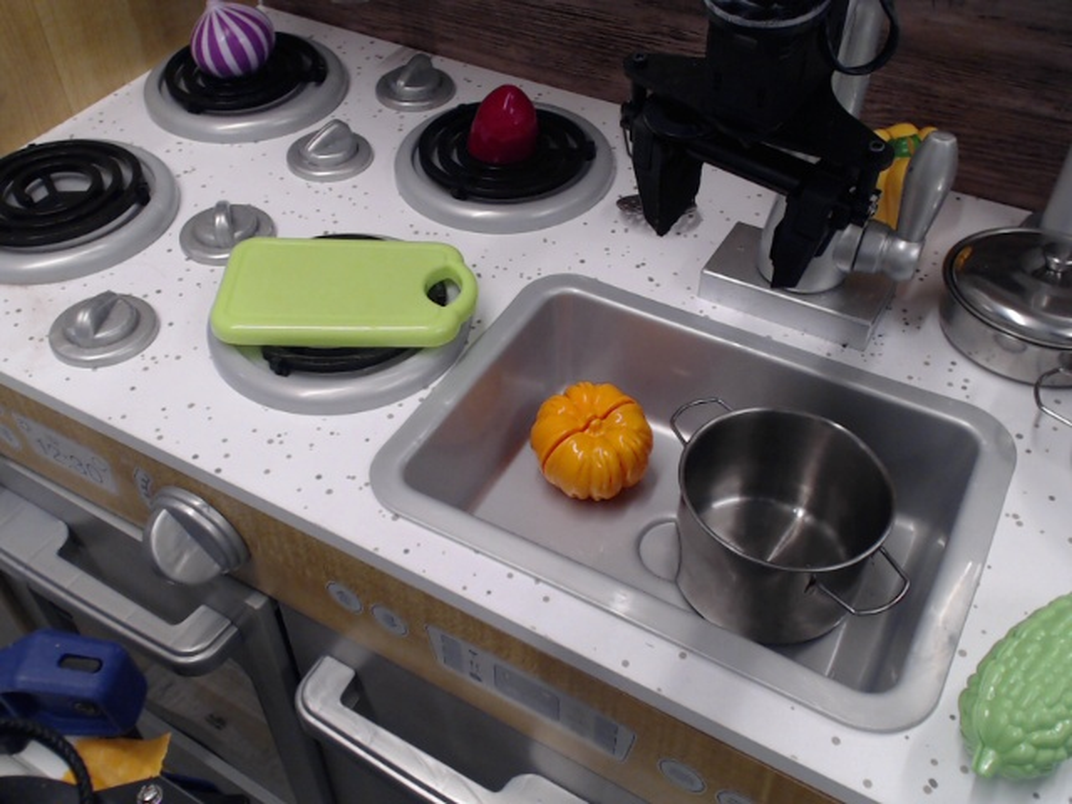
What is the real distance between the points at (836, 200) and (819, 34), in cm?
5.4
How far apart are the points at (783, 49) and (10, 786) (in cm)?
30.7
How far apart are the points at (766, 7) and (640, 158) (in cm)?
8.6
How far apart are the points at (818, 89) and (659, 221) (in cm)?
7.9
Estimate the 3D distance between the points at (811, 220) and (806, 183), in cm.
1.3
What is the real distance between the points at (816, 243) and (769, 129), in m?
0.045
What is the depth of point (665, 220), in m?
0.403
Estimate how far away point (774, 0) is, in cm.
30.0
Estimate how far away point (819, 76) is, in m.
0.349
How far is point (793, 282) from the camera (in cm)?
37.8
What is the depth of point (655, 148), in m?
0.372
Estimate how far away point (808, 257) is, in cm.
36.3
